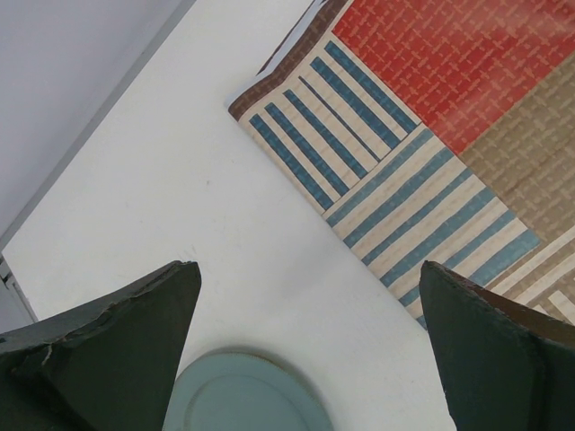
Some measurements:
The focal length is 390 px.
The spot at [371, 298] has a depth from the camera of 379 mm.
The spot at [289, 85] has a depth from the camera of 408 mm.
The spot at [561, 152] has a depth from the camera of 309 mm.
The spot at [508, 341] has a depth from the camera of 78 mm.
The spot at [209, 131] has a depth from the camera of 453 mm.
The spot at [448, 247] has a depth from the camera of 346 mm.
